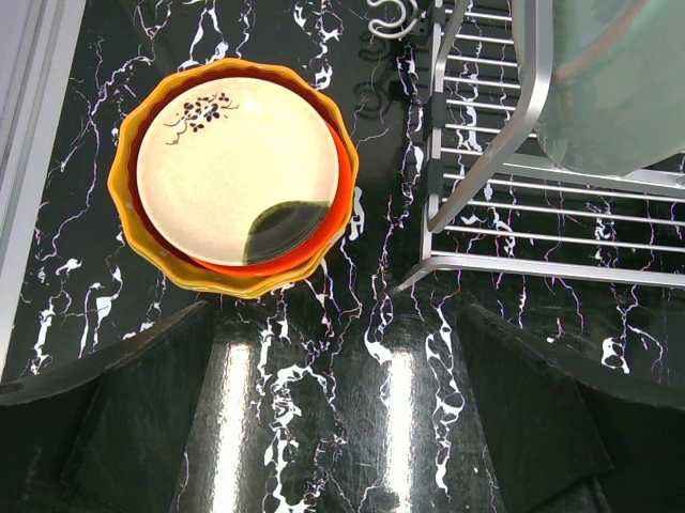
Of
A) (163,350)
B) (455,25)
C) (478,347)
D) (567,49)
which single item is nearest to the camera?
(163,350)

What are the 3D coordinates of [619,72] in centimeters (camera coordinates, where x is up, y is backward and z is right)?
(6.2, -13.6, 9.1)

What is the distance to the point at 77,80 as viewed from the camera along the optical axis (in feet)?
1.314

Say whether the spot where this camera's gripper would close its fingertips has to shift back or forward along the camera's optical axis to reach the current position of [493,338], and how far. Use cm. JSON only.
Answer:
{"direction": "back", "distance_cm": 3.5}

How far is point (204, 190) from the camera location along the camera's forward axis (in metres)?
0.324

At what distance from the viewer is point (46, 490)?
0.218 ft

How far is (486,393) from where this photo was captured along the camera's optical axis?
0.121 metres

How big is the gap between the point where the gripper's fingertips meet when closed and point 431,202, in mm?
185

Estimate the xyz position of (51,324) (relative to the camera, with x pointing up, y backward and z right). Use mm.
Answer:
(-55, -356, -252)

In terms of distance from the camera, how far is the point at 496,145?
0.597ft

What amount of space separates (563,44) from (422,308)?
25.8 cm

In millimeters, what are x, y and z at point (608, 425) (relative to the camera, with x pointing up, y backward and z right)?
(-27, -67, 43)

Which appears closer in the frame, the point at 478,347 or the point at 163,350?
the point at 163,350

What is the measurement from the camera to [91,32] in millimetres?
411

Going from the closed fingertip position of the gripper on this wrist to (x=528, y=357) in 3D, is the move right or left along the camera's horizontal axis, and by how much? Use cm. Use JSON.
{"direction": "right", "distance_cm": 4.4}

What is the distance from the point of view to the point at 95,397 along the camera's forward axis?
7.6 centimetres

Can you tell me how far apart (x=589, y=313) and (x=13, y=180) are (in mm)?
553

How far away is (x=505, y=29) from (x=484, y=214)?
0.211 metres

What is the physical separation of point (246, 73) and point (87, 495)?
0.334m

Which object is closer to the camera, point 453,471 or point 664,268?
point 453,471

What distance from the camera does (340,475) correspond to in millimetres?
348

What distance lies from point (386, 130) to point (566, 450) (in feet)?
1.214

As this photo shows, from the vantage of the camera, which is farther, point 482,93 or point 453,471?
point 482,93

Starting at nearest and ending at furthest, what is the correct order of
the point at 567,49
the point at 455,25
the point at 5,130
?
the point at 567,49, the point at 455,25, the point at 5,130

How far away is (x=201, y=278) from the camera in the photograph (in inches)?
12.45

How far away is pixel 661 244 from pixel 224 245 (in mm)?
412

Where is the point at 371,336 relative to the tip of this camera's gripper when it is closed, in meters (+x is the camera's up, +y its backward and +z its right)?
(-0.048, -0.223, 0.027)
